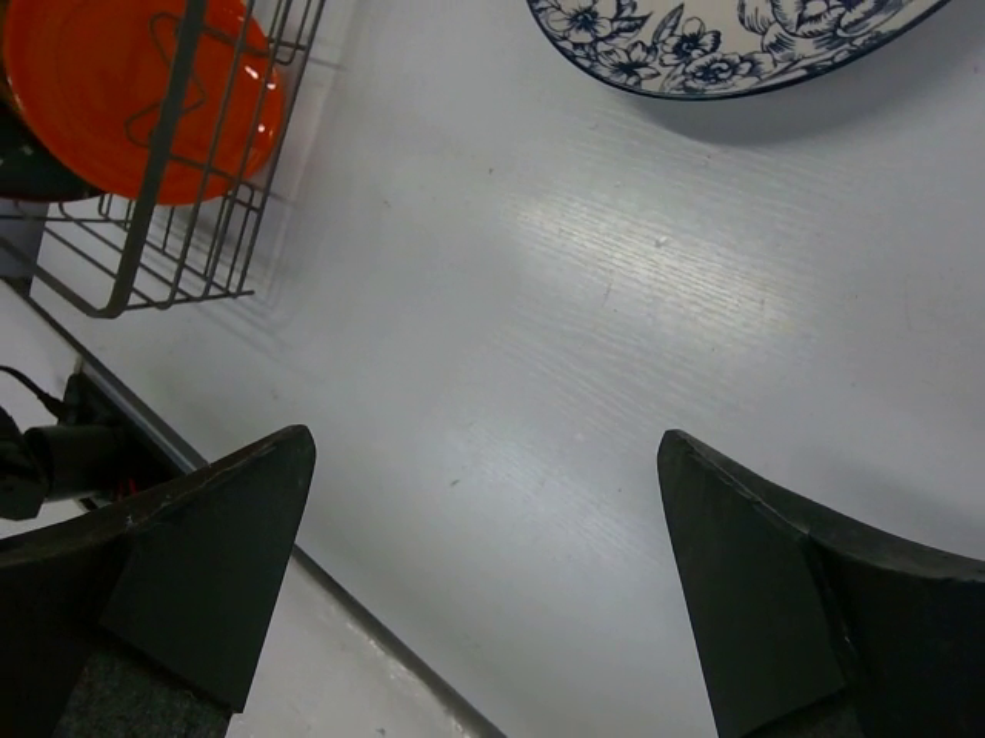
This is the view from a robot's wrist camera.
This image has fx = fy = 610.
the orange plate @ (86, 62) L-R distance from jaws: left 24.4cm
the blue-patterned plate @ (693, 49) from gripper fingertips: 20.5cm
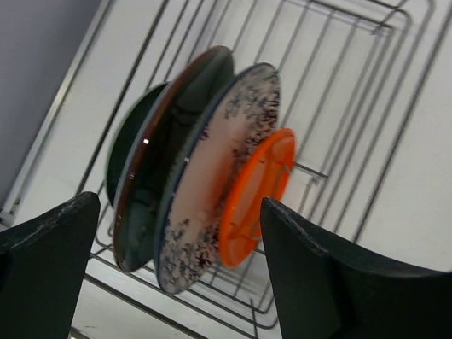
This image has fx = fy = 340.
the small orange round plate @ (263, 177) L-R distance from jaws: right 7.1cm
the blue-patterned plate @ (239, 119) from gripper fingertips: 17.3cm
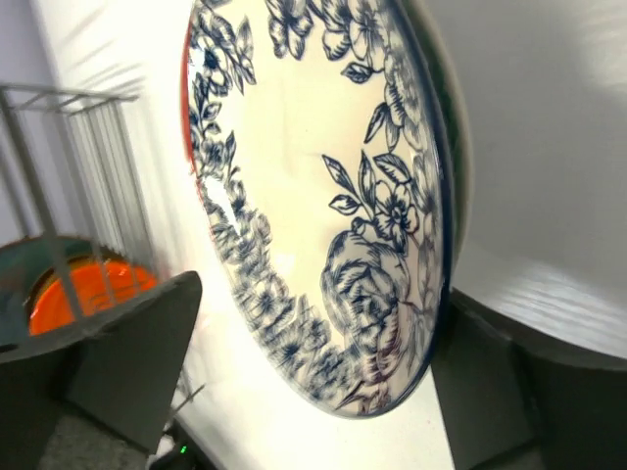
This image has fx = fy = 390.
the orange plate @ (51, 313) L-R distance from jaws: left 29.4cm
